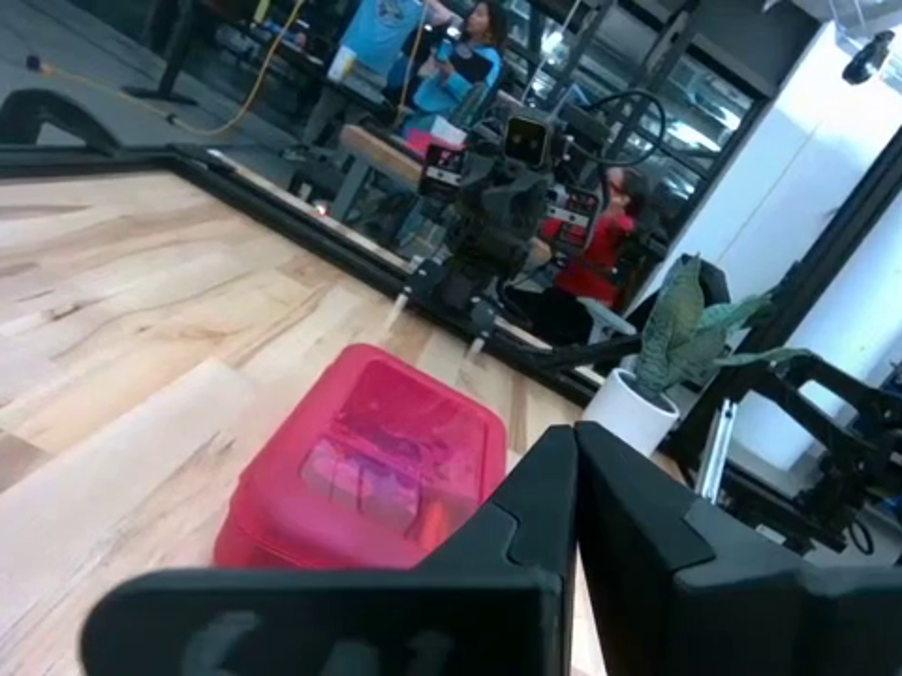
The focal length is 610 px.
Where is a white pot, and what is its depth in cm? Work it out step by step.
Pixel: (622, 412)
Edge pixels: (597, 390), (664, 433)
Size in the image = sqrt((664 - 597)^2 + (433 - 390)^2) = 80 px
Physical size ≈ 9.1 cm
Depth = focal length * physical size / size in the image = 610 * 9.1 / 80 = 69.4 cm
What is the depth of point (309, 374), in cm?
49.5
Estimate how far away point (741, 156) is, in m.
4.06
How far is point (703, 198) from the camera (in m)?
4.16
